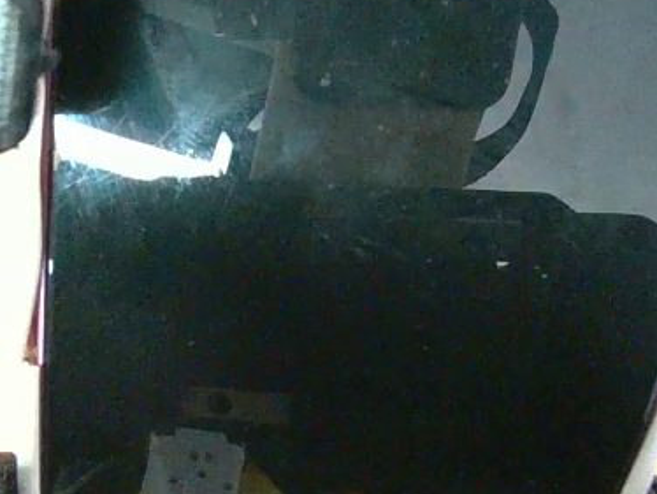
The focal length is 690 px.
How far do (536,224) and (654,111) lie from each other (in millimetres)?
15

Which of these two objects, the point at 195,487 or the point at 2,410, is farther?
the point at 2,410

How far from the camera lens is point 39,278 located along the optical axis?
73mm

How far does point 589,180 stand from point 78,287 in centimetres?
5.3

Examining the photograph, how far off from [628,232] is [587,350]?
13mm

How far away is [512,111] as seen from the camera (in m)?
0.065

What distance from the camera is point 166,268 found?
7.2 centimetres

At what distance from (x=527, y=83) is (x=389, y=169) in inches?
0.59

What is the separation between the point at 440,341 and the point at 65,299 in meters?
0.040

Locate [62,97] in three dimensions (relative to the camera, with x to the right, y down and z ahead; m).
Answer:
(-0.026, -0.015, 0.066)

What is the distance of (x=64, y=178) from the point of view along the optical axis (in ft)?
0.226

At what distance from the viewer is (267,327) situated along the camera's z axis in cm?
7.3

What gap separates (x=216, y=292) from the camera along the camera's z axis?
72 millimetres

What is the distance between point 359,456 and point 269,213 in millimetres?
29

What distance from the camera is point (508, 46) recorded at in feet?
0.209

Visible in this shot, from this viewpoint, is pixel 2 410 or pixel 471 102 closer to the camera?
pixel 471 102

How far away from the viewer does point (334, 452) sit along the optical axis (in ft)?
0.253

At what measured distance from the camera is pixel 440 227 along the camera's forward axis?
0.225ft

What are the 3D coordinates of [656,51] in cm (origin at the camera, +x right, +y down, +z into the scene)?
(3.0, -1.8, 6.4)

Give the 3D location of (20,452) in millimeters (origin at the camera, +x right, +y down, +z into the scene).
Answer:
(-35, 23, 77)
